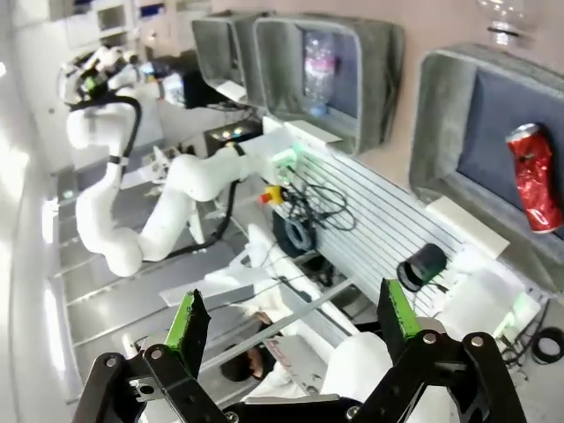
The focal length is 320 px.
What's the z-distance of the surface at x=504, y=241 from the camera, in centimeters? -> Maybe 35.6 centimeters.
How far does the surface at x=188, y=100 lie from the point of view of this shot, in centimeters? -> It's roughly 191.1 centimeters from the lens.
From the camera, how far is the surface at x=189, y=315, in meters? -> I'd estimate 0.122 meters.
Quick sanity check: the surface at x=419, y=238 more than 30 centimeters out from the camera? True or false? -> true
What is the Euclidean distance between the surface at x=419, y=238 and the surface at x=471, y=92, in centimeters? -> Close to 45.1 centimeters.
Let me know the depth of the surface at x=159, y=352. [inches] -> The camera is 3.8 inches from the surface at x=159, y=352.
